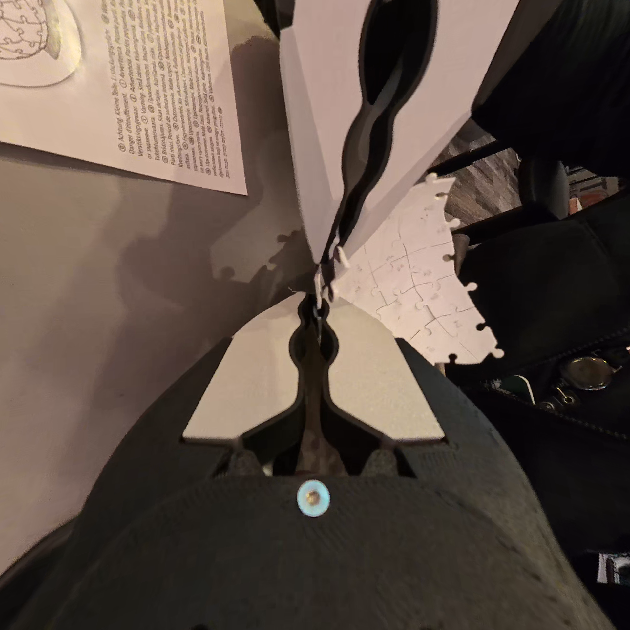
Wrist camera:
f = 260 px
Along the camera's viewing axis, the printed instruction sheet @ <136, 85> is 4.4in out.
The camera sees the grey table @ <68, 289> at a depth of 3.7in.
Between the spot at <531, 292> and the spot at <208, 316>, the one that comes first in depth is the spot at <208, 316>.
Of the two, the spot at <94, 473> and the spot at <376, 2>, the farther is the spot at <94, 473>.
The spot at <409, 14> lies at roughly 3.1in from the camera.
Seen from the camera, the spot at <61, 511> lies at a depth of 3.6in.
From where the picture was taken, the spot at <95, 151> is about 4.0in away.
